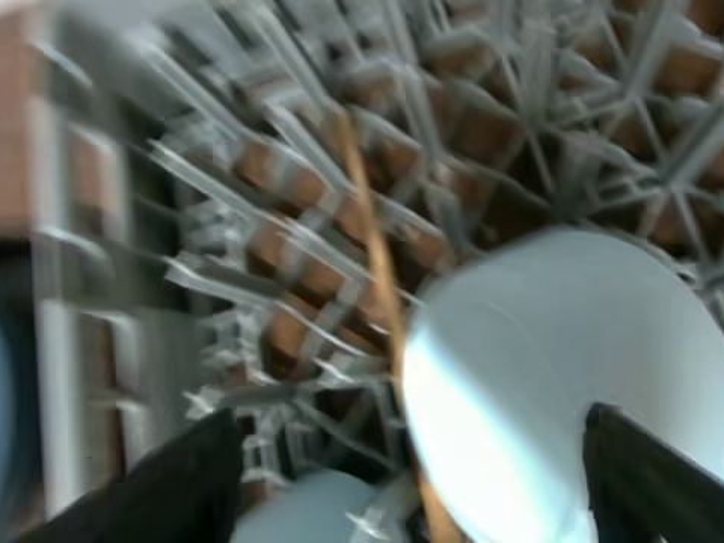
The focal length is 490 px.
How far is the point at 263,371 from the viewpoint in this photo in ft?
0.887

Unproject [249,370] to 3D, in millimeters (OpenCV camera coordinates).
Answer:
(-61, 54, 273)

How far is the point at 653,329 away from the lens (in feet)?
0.429

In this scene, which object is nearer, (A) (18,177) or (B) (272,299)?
(B) (272,299)

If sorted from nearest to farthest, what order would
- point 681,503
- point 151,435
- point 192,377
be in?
point 681,503
point 151,435
point 192,377

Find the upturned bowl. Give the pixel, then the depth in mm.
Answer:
(572, 376), 134 mm

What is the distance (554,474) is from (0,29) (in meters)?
0.494

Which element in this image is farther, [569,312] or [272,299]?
[272,299]

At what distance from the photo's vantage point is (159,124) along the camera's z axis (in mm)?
293

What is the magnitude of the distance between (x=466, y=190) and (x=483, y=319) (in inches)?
4.66

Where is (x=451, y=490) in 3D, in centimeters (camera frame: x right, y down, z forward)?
(3.0, 7.2, 15.9)

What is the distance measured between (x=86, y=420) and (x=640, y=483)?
7.67 inches

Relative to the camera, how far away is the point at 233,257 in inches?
11.14

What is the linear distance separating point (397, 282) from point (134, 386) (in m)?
0.129

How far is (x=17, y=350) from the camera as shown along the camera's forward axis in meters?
0.281

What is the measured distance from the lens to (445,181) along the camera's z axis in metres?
0.256

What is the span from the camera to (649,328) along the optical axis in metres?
0.131

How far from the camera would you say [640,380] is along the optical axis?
127 millimetres
